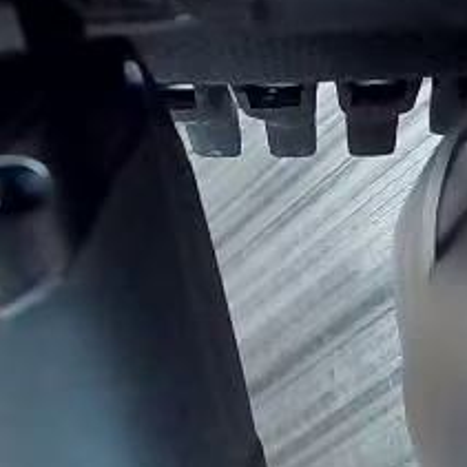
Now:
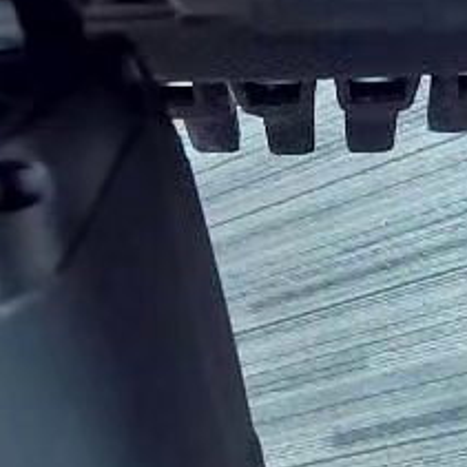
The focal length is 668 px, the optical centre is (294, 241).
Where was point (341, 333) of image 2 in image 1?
hidden
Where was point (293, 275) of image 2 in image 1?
hidden
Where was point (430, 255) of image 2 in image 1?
hidden
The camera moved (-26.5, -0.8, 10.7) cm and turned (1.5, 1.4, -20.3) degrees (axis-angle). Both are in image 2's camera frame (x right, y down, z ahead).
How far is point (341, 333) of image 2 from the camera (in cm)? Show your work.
Match in image 1: hidden, so can't triangulate
Estimated depth ≈ 63.3 cm
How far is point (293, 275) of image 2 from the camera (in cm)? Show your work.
Match in image 1: hidden, so can't triangulate
Estimated depth ≈ 66.0 cm
